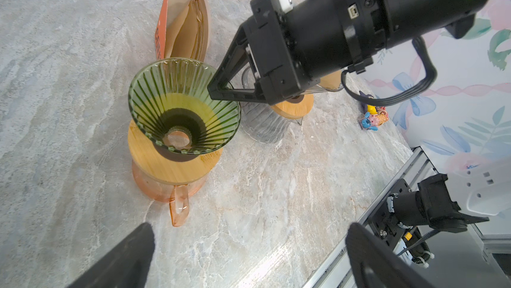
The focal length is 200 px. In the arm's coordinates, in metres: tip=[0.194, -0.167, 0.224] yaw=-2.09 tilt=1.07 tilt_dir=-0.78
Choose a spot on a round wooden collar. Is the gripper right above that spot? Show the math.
Round wooden collar: at (291, 108)
Spot straight below the gripper: (179, 242)
Gap right in the image ≈ 0.123 m
Gap up in the image ≈ 0.164 m
Image right, in the arm's axes = (cos(yaw), sin(yaw)) = (cos(-2.09), sin(-2.09)) = (-0.496, -0.868)
Image up, in the arm's axes = (-sin(yaw), cos(yaw)) = (0.868, -0.496)
Move = gap right × image right + gap up × image up = 0.123 × (-0.496, -0.868) + 0.164 × (0.868, -0.496) = (0.081, -0.188) m
New position = tip + move = (0.194, -0.167) + (0.081, -0.188) = (0.275, -0.355) m
Distance to move = √(0.081² + (-0.188)²) = 0.205 m
Lined up (within 0.02 m)? 0.205 ≥ 0.02, so no
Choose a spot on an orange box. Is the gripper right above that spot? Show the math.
Orange box: at (182, 30)
Spot straight below the gripper: (179, 242)
Gap right in the image ≈ -0.055 m
Gap up in the image ≈ 0.283 m
Image right, in the arm's axes = (cos(yaw), sin(yaw)) = (cos(-2.09), sin(-2.09)) = (-0.496, -0.868)
Image up, in the arm's axes = (-sin(yaw), cos(yaw)) = (0.868, -0.496)
Move = gap right × image right + gap up × image up = -0.055 × (-0.496, -0.868) + 0.283 × (0.868, -0.496) = (0.273, -0.093) m
New position = tip + move = (0.194, -0.167) + (0.273, -0.093) = (0.467, -0.260) m
Distance to move = √(0.273² + (-0.093)²) = 0.288 m
Lined up (within 0.02 m)? 0.288 ≥ 0.02, so no
